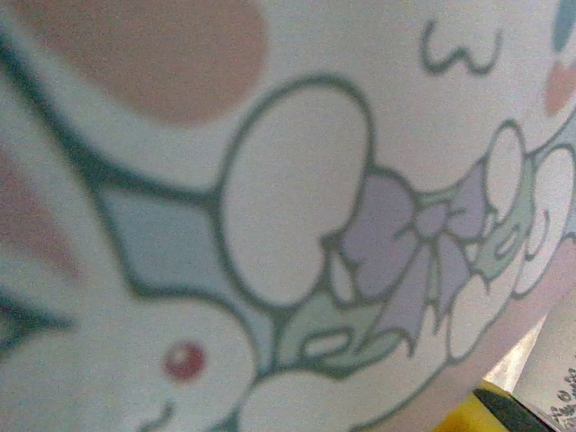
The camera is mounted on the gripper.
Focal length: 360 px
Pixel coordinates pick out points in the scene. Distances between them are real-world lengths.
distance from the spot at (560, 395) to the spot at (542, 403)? about 2.6cm
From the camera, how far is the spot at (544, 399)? about 49.9cm
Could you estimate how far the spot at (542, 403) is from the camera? about 49.9cm
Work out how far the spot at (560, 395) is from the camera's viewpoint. about 48.9cm
